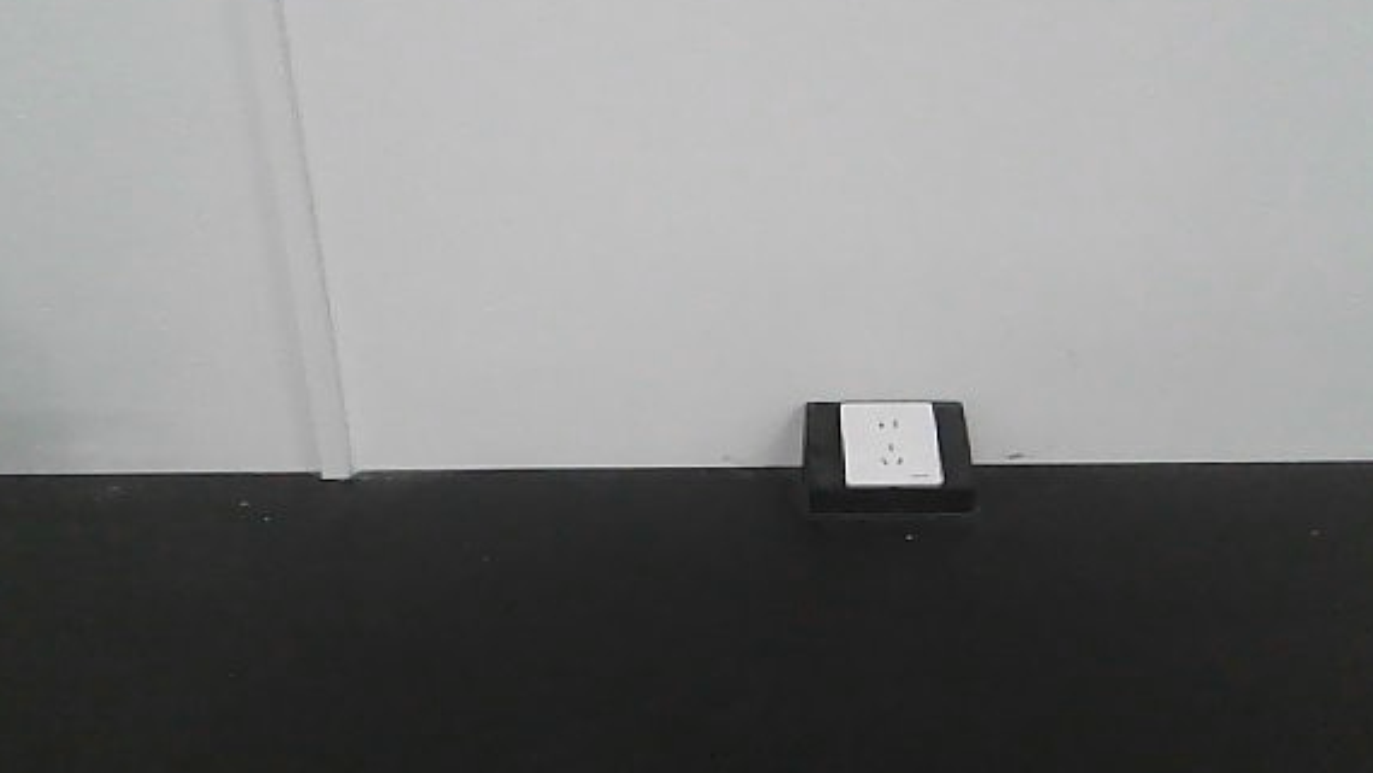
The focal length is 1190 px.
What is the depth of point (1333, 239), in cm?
104.9
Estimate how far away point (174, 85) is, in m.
0.969
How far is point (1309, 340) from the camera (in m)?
1.093
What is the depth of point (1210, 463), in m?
1.138
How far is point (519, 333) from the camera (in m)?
1.062
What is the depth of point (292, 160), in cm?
99.0
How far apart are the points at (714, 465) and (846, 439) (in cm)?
13.6
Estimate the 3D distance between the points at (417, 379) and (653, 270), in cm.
23.8
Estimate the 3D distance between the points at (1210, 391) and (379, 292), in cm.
76.7
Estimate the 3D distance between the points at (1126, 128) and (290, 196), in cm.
71.0
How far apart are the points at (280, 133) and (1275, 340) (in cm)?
89.8
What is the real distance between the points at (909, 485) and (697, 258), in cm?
27.2
